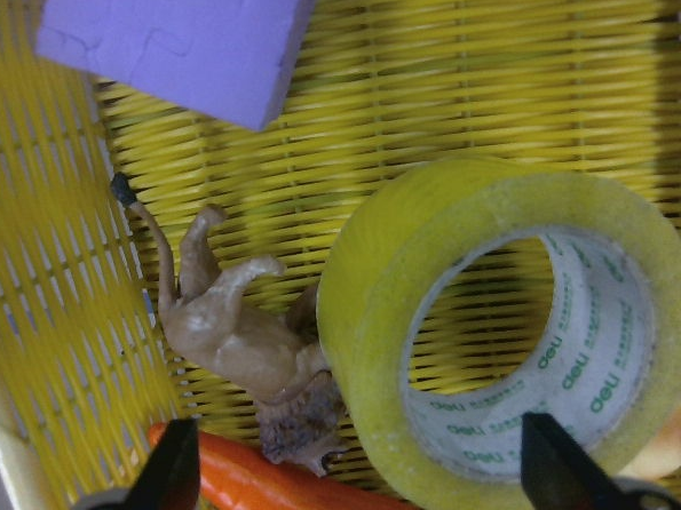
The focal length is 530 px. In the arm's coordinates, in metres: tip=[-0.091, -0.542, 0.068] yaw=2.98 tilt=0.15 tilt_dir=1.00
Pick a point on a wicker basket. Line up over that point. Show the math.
Wicker basket: pixel (522, 61)
Where the gripper would land: (356, 428)
Gap right in the image ≈ 0.059 m
Gap up in the image ≈ 0.109 m
Image right, in the arm's axes = (cos(yaw), sin(yaw)) = (cos(2.98), sin(2.98)) = (-0.987, 0.161)
Image up, in the arm's axes = (-sin(yaw), cos(yaw)) = (-0.161, -0.987)
Move = gap right * image right + gap up * image up = 0.059 * (-0.987, 0.161) + 0.109 * (-0.161, -0.987) = (-0.076, -0.098) m
Target = tip + move = (-0.091, -0.542) + (-0.076, -0.098) = (-0.167, -0.640) m
Distance to move = sqrt((-0.076)^2 + (-0.098)^2) = 0.124 m
Lined up before moving (within 0.02 m)? 0.124 >= 0.02, so no
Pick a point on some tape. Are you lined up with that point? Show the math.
Tape: pixel (601, 369)
Where the gripper would land: (356, 428)
Gap right in the image ≈ 0.081 m
Gap up in the image ≈ 0.008 m
Image right, in the arm's axes = (cos(yaw), sin(yaw)) = (cos(2.98), sin(2.98)) = (-0.987, 0.161)
Image up, in the arm's axes = (-sin(yaw), cos(yaw)) = (-0.161, -0.987)
Move = gap right * image right + gap up * image up = 0.081 * (-0.987, 0.161) + 0.008 * (-0.161, -0.987) = (-0.081, 0.005) m
Target = tip + move = (-0.091, -0.542) + (-0.081, 0.005) = (-0.172, -0.537) m
Distance to move = sqrt((-0.081)^2 + 0.005^2) = 0.081 m
Lined up (within 0.02 m)? 0.081 >= 0.02, so no
